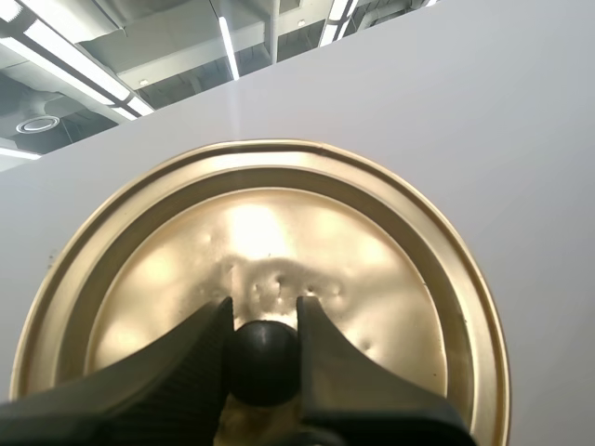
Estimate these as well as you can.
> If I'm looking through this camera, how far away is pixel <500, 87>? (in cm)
around 37.3 cm
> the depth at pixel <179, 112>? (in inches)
around 14.3 in
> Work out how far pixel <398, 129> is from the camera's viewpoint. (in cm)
around 35.7 cm
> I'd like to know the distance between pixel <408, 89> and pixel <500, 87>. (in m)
around 0.095 m
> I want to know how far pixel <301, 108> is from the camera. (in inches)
around 14.5 in
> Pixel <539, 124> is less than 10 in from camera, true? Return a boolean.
false
